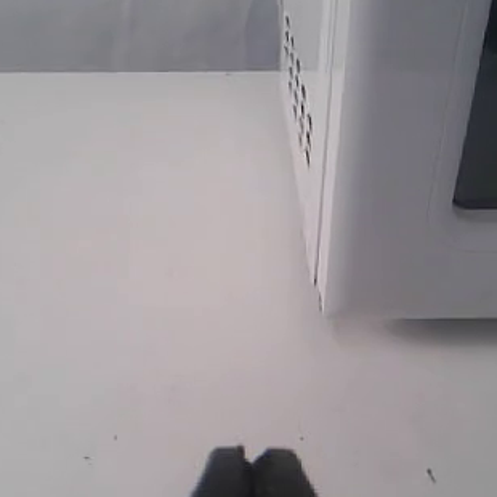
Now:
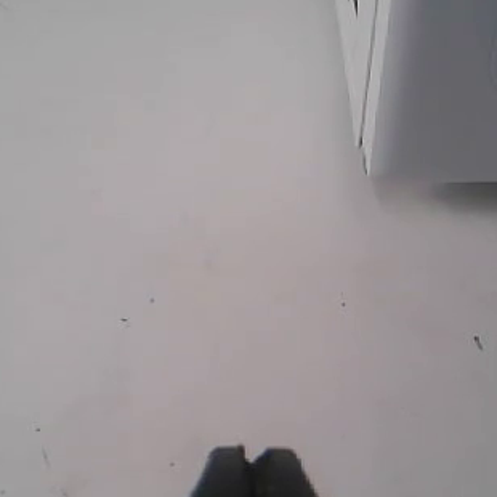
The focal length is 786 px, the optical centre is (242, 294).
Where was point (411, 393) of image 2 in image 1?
out of view
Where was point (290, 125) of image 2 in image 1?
[251, 262]
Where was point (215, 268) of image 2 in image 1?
[178, 403]
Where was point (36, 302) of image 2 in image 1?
[0, 440]
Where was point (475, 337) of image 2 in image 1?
[428, 470]
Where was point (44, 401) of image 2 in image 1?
out of view
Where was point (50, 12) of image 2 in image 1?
[23, 155]
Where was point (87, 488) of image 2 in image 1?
out of view
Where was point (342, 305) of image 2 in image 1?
[300, 438]
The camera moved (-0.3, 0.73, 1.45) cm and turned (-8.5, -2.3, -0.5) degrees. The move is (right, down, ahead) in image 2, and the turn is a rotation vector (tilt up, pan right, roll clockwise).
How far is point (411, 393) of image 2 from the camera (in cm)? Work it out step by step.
Match in image 1: out of view, so can't triangulate
Depth by eye ≈ 28.6 cm
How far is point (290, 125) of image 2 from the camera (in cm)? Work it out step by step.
Match in image 1: (251, 262)
Lens distortion: small
Without the rotation = (251, 262) rotated by (8.5, 2.3, 0.5) degrees = (284, 144)
Shift in y = 144 - 125 = 19 px
Pixels from centre = 144 - 294 = -150 px
Depth = (focal length × move down - pixels from centre × move ahead) / shift = (786 × 0.73 - (-150) × 1.45) / 19 = (573.78 - (-217.5)) / 19 = 791.28 / 19 = 41.6 cm
